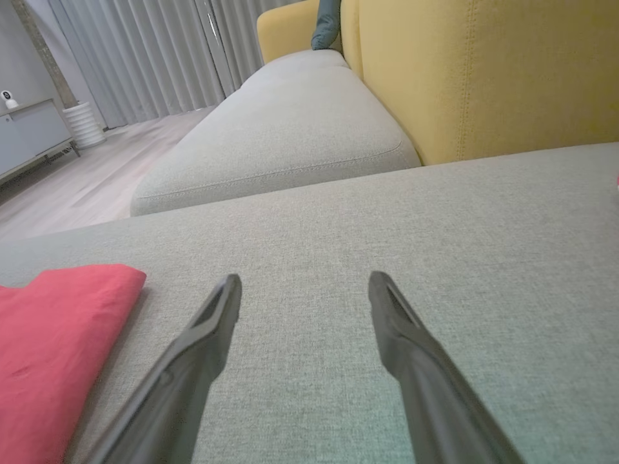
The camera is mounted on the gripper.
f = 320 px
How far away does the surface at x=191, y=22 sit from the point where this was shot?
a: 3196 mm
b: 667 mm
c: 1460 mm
a
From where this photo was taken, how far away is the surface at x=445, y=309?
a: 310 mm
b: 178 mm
b
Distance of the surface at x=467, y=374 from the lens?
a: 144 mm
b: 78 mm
a
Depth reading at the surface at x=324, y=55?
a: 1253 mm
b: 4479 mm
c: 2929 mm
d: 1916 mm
d
